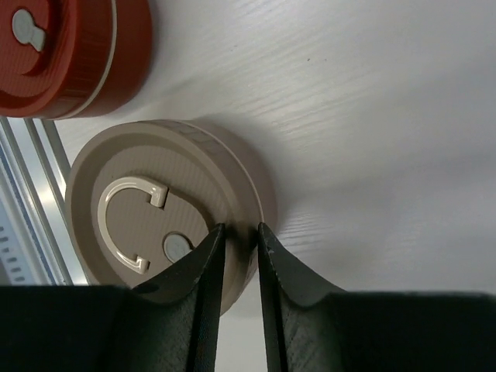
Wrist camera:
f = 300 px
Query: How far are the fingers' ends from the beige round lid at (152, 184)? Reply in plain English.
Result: The separation between the fingertips and the beige round lid measures 49 millimeters.
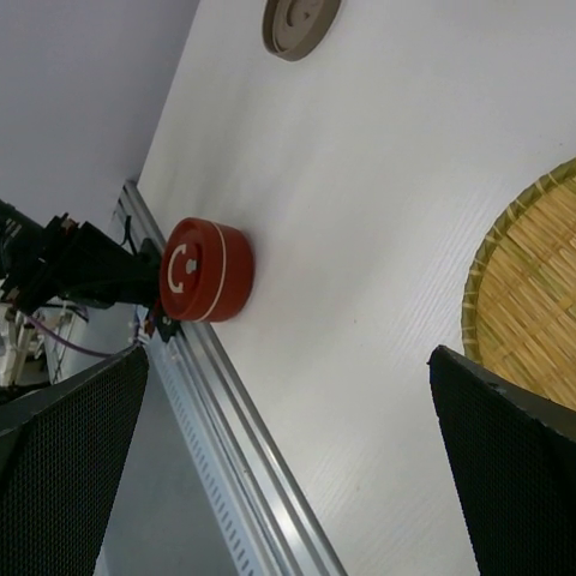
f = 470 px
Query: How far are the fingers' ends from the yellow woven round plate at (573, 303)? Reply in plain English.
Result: The separation between the fingertips and the yellow woven round plate measures 188 millimeters.
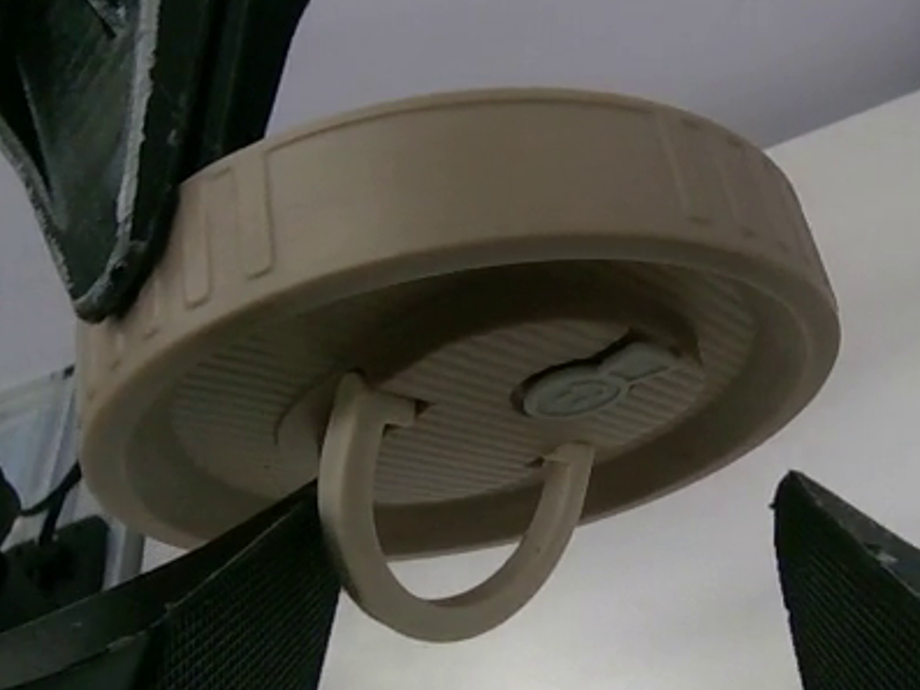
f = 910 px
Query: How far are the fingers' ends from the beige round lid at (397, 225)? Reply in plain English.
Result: The separation between the fingertips and the beige round lid at (397, 225) measures 68 millimeters.
